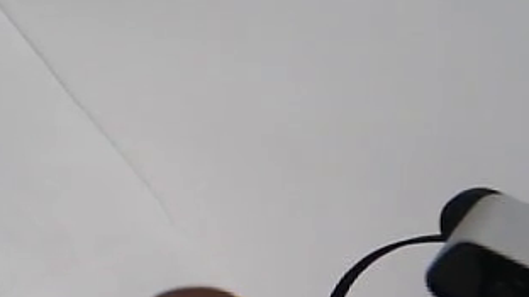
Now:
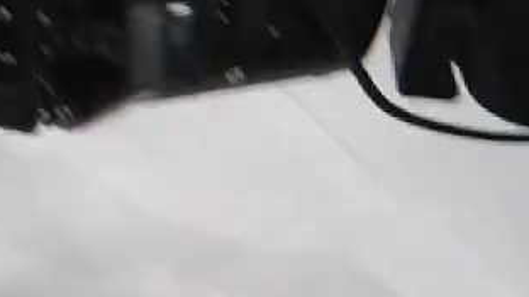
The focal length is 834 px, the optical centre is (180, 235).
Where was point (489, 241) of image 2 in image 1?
[277, 293]
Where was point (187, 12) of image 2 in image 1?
moved
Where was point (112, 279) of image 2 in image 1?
out of view
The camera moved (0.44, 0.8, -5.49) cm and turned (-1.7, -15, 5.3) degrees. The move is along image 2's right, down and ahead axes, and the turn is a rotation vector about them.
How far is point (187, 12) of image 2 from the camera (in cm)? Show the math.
In image 1: it moved, so can't triangulate
Estimated depth ≈ 25.5 cm
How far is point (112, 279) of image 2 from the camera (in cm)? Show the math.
In image 1: out of view, so can't triangulate
Estimated depth ≈ 50.2 cm
